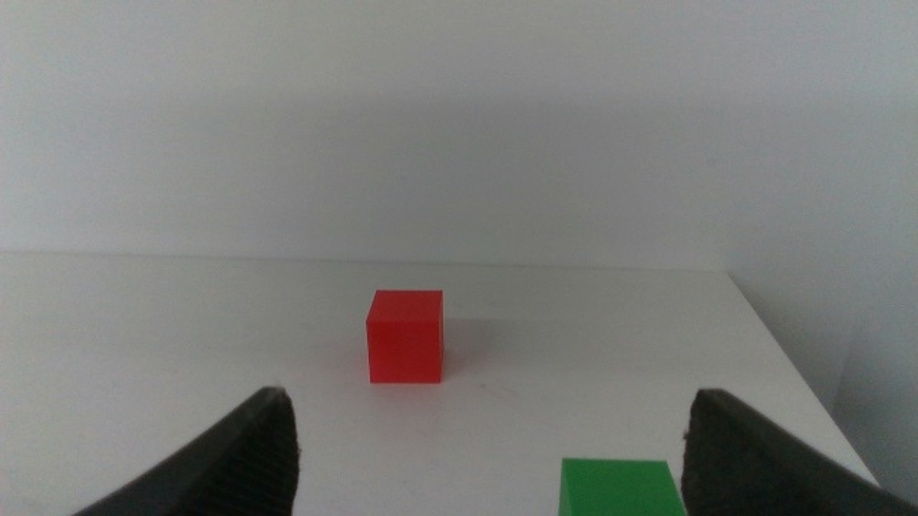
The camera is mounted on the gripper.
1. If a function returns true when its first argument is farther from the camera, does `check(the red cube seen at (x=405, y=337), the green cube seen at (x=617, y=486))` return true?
Yes
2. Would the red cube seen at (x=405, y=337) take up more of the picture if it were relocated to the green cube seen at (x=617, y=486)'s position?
Yes
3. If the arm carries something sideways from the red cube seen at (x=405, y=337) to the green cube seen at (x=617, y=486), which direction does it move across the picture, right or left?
Right
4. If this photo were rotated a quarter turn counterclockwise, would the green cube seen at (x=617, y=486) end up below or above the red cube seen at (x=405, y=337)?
Above
